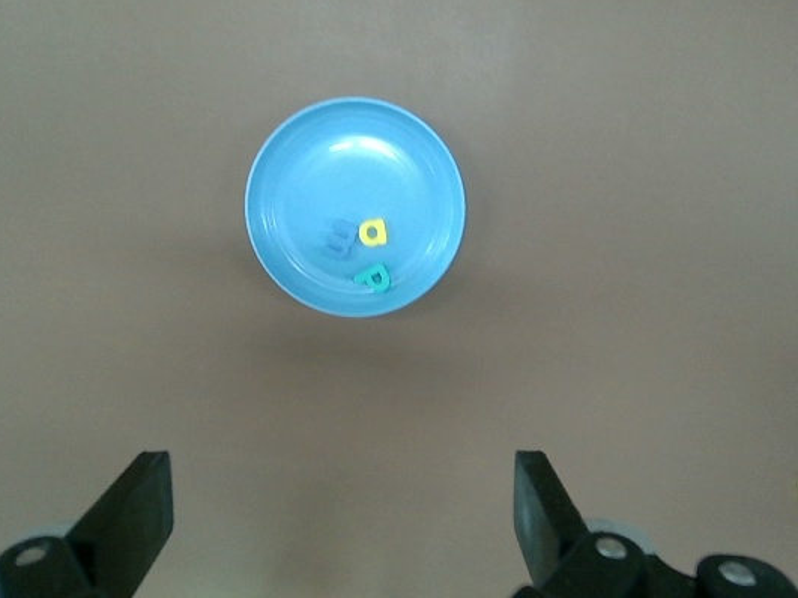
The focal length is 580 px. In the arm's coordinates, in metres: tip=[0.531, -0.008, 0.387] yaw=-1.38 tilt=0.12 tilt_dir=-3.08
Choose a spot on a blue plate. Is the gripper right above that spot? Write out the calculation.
Blue plate: at (319, 170)
Where the gripper would land: (376, 224)
Offset right in the image ~ -0.051 m
Offset up in the image ~ 0.051 m
Image right, in the arm's axes = (cos(yaw), sin(yaw)) = (cos(-1.38), sin(-1.38)) = (0.190, -0.982)
Image up, in the arm's axes = (-sin(yaw), cos(yaw)) = (0.982, 0.190)
Move = offset right * image right + offset up * image up = -0.051 * (0.190, -0.982) + 0.051 * (0.982, 0.190) = (0.040, 0.060) m
Target = tip + move = (0.531, -0.008) + (0.040, 0.060) = (0.571, 0.052) m
Distance to move = sqrt(0.040**2 + 0.060**2) = 0.072 m
Lined up (within 0.02 m)? 0.072 >= 0.02, so no
